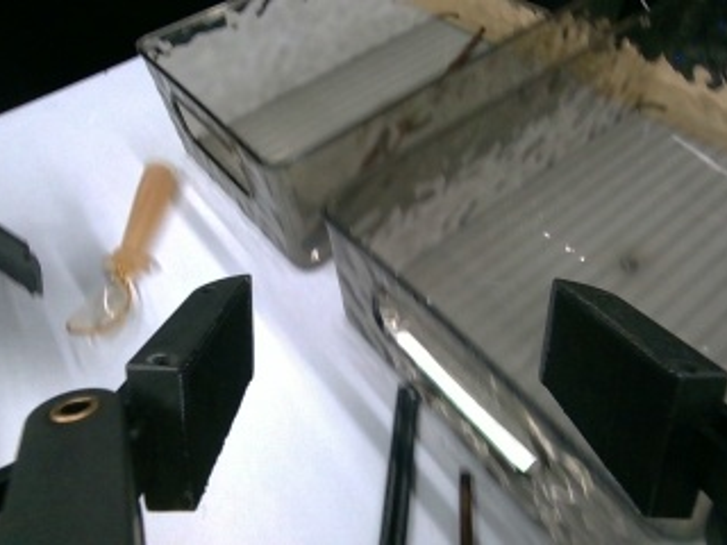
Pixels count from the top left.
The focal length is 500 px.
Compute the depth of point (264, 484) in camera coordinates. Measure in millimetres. Approximately 204 mm
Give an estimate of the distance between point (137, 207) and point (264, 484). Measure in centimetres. Approximately 18.5 cm
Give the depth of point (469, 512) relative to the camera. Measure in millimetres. Approximately 191 mm
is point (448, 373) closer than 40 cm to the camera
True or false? True
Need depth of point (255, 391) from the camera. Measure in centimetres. Approximately 23.0 cm
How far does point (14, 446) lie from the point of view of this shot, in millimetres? Approximately 223 mm
